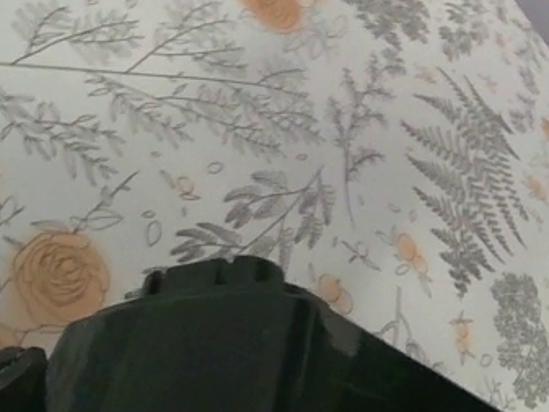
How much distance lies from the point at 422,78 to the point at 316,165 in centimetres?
12.5

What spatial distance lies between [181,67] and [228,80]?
2.2cm

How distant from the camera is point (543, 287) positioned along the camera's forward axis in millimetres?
375

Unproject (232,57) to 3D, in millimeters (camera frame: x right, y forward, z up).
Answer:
(-17, 281, 60)

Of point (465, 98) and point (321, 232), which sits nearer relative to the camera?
point (321, 232)

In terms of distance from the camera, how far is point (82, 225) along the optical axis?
20.7cm

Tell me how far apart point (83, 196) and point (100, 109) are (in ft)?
0.106

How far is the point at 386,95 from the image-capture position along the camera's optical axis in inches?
13.74

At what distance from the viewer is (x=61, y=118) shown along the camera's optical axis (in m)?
0.217

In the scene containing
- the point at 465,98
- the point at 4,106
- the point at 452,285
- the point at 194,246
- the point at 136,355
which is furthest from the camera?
the point at 465,98

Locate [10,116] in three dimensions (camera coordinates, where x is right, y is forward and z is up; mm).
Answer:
(-75, 205, 26)

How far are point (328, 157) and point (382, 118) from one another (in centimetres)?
5.4

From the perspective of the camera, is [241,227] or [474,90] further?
[474,90]

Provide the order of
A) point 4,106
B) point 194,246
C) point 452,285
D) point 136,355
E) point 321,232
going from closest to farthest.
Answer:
point 136,355, point 4,106, point 194,246, point 321,232, point 452,285

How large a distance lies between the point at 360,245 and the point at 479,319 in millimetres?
78

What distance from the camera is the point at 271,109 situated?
0.932 feet

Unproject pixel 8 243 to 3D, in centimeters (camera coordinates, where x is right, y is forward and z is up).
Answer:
(-6.9, 19.1, -0.9)

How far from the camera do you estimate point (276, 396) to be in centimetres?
8.0

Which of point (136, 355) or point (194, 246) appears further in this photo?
point (194, 246)

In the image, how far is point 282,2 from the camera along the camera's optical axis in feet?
1.056

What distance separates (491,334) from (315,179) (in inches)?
4.49

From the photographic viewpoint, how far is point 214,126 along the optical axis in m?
0.258

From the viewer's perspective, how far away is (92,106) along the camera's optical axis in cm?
22.5
